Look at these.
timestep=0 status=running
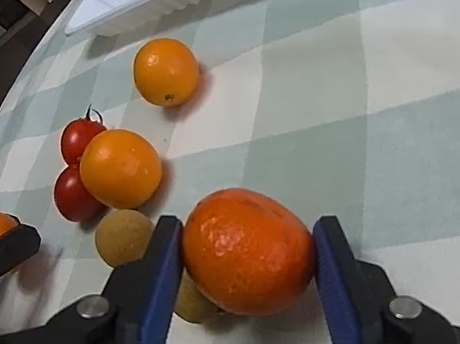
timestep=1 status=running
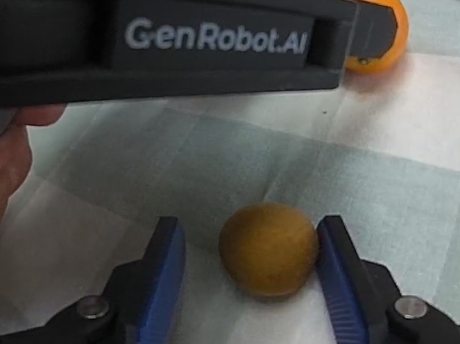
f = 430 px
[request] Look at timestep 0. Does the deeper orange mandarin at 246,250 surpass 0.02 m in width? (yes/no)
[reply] Yes.
